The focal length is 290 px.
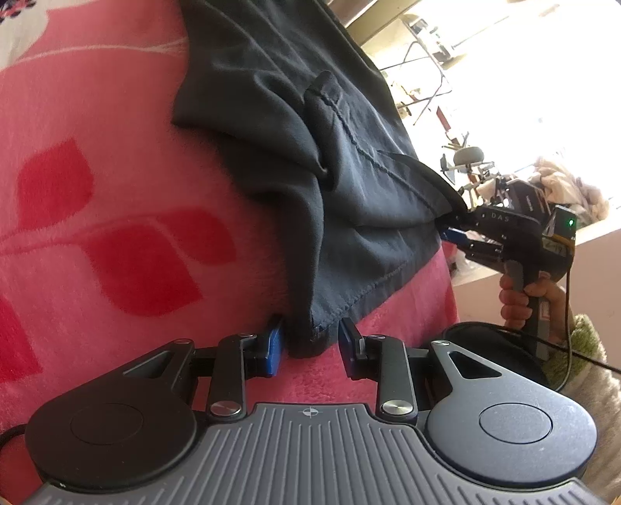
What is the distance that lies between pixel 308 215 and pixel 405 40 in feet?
6.456

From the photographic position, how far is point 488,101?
6.604 feet

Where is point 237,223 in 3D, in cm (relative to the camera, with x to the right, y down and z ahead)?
(-3.8, -1.6, 14.8)

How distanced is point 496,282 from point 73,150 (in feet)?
4.511

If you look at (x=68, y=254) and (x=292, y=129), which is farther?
(x=292, y=129)

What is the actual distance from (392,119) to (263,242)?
0.692ft

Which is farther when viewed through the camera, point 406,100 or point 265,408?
point 406,100

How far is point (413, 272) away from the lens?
0.248 meters

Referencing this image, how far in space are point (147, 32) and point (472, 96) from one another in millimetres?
2841

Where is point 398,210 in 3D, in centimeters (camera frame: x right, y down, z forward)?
(7.0, -3.5, 22.5)

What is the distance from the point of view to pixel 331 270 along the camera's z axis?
0.164m

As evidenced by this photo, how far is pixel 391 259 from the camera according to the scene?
215 mm

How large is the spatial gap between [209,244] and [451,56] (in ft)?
5.921

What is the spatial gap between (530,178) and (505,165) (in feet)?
4.049

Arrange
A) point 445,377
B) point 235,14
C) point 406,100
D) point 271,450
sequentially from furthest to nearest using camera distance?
1. point 406,100
2. point 235,14
3. point 445,377
4. point 271,450

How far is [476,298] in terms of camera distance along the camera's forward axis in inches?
45.82

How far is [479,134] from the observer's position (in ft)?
7.265

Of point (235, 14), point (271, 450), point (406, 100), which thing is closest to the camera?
point (271, 450)

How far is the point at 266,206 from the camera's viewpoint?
0.534 feet

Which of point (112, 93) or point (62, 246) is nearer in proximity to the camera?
point (62, 246)

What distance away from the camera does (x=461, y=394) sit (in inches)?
2.41

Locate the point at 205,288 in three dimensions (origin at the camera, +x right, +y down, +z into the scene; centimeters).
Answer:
(-4.9, 1.6, 12.8)

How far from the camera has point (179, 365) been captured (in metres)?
0.076
